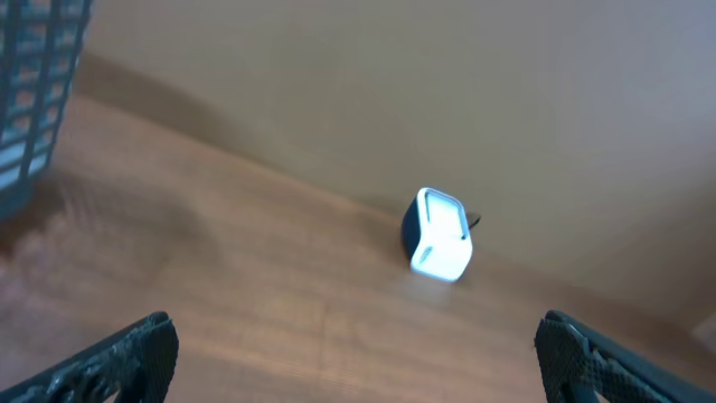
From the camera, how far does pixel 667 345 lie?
0.711 metres

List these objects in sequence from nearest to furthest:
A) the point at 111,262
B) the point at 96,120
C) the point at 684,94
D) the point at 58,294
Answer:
the point at 58,294 < the point at 111,262 < the point at 96,120 < the point at 684,94

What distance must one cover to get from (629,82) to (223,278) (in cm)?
67.1

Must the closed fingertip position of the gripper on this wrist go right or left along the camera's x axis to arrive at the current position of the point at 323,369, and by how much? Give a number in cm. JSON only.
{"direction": "left", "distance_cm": 3.0}

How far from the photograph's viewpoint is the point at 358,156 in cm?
62.6

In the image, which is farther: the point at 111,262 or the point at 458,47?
the point at 458,47

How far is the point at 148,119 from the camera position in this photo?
0.580m

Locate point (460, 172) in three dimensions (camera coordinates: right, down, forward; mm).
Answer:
(181, -53, 647)

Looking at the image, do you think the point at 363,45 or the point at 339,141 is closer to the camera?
the point at 363,45

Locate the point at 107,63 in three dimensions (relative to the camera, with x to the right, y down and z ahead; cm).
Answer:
(-37.7, -21.0, 54.0)

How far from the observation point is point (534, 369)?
450 mm

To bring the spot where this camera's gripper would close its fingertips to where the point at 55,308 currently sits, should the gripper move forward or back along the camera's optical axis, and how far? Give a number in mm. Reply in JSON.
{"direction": "forward", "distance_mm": 167}

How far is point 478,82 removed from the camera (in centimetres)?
57.4

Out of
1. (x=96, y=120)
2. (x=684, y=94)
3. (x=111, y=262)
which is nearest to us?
(x=111, y=262)

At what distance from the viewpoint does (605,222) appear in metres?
0.709

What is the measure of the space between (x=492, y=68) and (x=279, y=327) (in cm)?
48.8

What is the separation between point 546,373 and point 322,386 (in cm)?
25.1

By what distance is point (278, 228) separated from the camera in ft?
1.554

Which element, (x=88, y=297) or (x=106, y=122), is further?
(x=106, y=122)

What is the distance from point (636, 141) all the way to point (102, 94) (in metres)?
0.892

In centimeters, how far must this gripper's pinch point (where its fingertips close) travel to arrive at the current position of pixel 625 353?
5.9

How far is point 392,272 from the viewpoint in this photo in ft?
1.654

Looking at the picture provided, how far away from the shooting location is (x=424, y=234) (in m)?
0.517

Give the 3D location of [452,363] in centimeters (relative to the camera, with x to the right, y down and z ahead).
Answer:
(10.3, 17.6, 39.7)

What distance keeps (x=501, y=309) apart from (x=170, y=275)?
0.455 meters

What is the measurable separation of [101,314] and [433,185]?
52.0 centimetres

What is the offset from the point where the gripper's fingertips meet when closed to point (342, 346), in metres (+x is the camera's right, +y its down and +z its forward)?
(-0.014, 0.105, 0.254)
